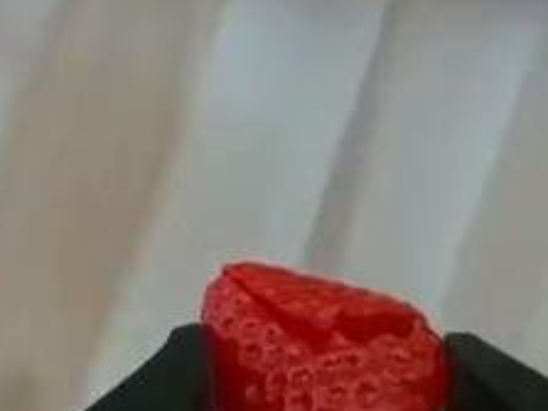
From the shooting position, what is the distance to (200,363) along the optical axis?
0.093 m

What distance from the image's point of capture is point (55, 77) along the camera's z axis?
200 mm

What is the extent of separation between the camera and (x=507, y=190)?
0.769 ft

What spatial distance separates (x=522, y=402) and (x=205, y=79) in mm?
144

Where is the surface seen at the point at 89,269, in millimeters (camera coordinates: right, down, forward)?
(-49, 17, 210)

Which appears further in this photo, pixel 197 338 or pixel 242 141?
pixel 242 141

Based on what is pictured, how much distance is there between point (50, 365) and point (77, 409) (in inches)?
0.58

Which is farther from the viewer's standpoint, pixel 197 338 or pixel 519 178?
pixel 519 178

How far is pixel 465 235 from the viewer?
0.234m

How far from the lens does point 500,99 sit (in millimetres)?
229

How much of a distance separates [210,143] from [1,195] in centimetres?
5.5

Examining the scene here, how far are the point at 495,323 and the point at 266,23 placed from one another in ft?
0.368

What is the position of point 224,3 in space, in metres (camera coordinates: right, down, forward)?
(-0.013, -0.052, 0.207)

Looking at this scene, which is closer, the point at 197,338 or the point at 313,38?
the point at 197,338

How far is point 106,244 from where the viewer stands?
0.210 m

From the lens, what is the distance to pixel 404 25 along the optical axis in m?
0.219

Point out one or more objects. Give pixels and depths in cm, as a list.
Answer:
- small red strawberry [320,395]: 9.1 cm

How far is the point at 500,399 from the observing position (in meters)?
0.083
